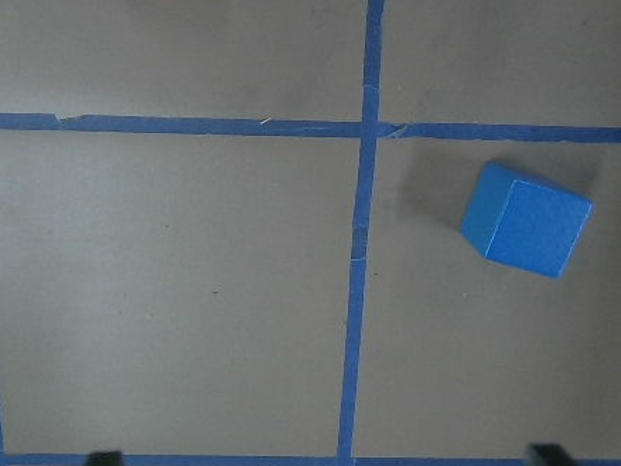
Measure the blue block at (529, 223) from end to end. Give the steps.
Real size ~ 6.5 cm
Edges: (471, 201), (577, 242)
Apparent size = sqrt((577 - 471)**2 + (242 - 201)**2) = 114 px
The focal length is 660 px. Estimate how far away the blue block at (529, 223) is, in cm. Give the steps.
Depth = focal length * real size / apparent size = 660 * 6.5 / 114 = 37.6 cm
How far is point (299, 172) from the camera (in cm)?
41.0
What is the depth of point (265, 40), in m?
0.39
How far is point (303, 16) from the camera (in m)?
0.38
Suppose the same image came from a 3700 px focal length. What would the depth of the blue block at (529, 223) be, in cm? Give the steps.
Depth = focal length * real size / apparent size = 3700 * 6.5 / 114 = 211.0 cm
